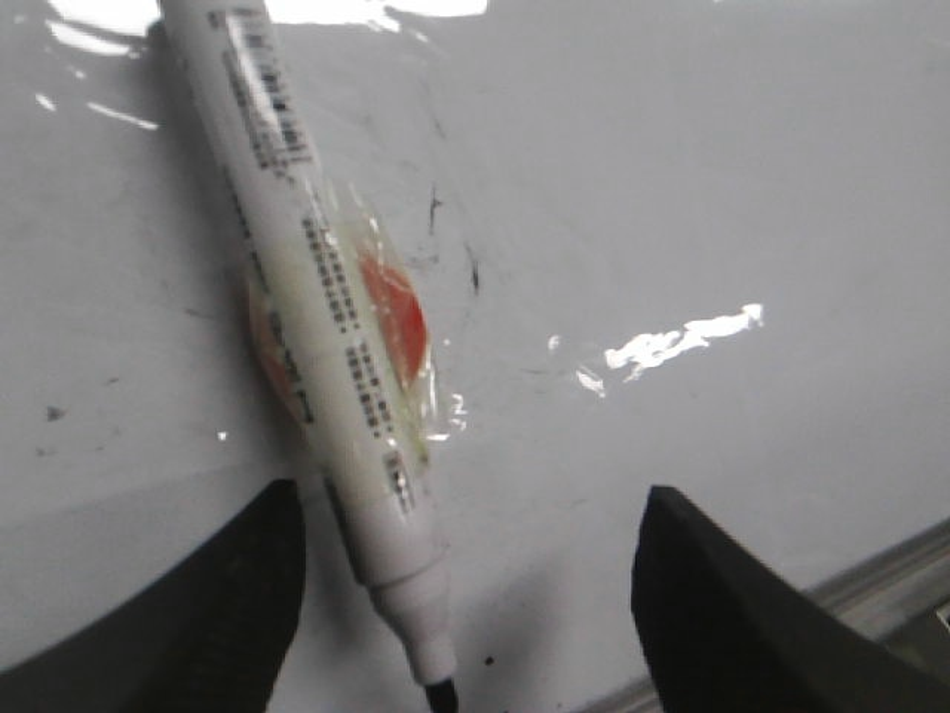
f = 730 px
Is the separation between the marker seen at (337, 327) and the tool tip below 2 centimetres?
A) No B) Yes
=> A
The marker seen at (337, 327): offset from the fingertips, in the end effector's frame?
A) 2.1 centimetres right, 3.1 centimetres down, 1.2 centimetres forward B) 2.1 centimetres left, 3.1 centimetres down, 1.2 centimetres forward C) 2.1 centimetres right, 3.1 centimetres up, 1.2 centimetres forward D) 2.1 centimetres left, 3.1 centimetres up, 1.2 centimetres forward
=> D
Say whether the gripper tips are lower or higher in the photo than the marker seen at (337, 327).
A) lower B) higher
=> A
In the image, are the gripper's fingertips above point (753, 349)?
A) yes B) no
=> B
